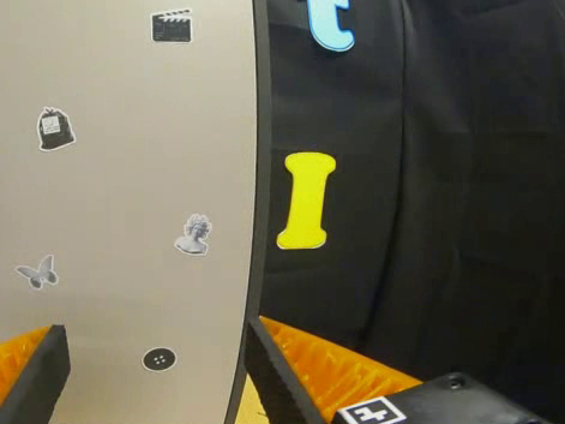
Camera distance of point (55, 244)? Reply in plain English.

About 14.3 in.

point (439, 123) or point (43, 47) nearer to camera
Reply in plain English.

Closer: point (43, 47)

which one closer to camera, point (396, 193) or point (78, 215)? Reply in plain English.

Point (78, 215) is closer.

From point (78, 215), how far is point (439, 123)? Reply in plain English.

They're about 38.0 in apart.

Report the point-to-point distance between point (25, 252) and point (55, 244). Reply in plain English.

1.5 in

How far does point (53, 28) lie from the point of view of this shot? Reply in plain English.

12.3 in, roughly.

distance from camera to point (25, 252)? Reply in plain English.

Around 13.9 in.

